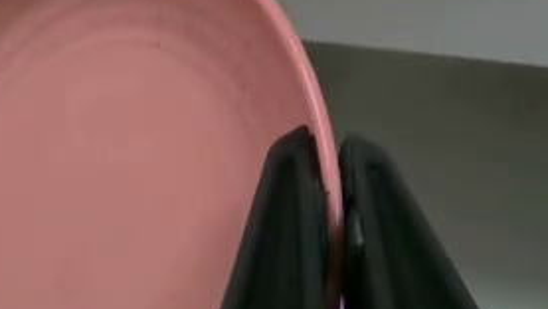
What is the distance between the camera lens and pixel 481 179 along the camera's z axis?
23.84 inches

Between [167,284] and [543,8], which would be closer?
[167,284]

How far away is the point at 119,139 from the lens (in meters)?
0.17

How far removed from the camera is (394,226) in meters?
0.10

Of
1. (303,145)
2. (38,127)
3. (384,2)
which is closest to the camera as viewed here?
(303,145)

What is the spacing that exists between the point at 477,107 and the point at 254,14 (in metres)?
0.57

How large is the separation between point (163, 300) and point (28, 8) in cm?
9.0

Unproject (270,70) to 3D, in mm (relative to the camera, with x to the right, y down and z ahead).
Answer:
(-1, -18, 137)

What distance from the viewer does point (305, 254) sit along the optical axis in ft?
0.30

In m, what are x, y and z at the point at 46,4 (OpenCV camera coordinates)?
(-0.062, -0.041, 0.178)

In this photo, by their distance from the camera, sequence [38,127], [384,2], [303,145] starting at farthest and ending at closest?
[384,2] > [38,127] > [303,145]

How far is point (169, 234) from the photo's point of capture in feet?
0.50

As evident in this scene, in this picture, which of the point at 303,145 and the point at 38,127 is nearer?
the point at 303,145

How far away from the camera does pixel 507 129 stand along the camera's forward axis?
645 mm

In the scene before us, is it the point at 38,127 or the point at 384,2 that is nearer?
the point at 38,127

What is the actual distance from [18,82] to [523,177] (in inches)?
20.42

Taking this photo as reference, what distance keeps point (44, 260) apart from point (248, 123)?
0.07 m

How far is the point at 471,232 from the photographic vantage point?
1.855ft

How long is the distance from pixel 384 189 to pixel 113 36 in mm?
96

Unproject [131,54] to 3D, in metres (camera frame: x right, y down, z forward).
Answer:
(-0.037, -0.025, 0.166)

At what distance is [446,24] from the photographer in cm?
24.9

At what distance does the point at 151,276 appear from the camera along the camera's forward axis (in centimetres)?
15.4

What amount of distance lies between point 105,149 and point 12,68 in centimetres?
4.3
